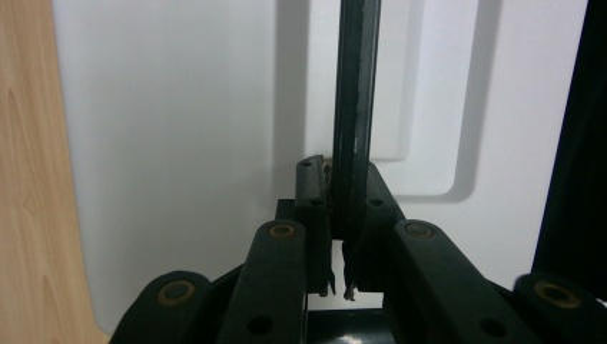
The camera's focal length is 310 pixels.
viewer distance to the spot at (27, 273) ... 0.307 m
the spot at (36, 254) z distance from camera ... 0.302 m
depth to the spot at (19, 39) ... 0.259 m
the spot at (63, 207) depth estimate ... 0.292 m
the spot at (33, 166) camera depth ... 0.283 m
